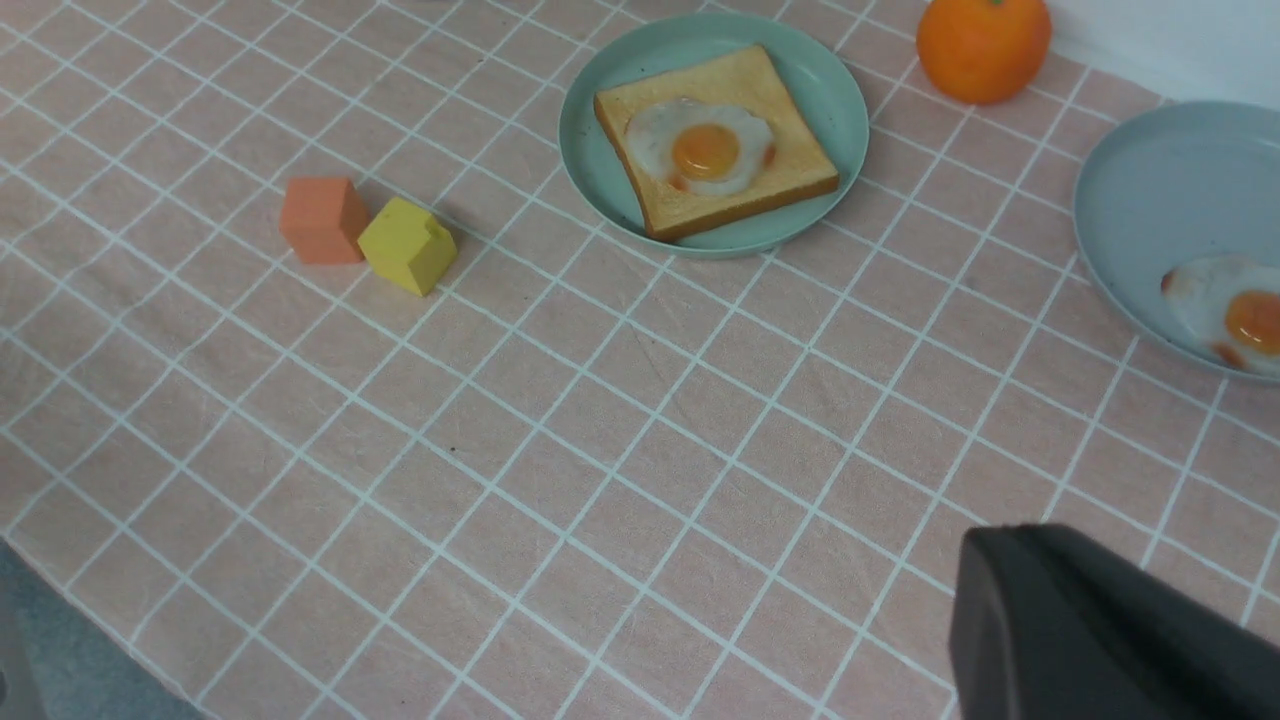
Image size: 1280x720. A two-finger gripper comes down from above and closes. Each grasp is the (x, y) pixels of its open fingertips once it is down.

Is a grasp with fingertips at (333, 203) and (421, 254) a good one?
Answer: No

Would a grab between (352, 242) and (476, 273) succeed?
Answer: No

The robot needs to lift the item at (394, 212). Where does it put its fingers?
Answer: [[377, 312], [447, 206]]

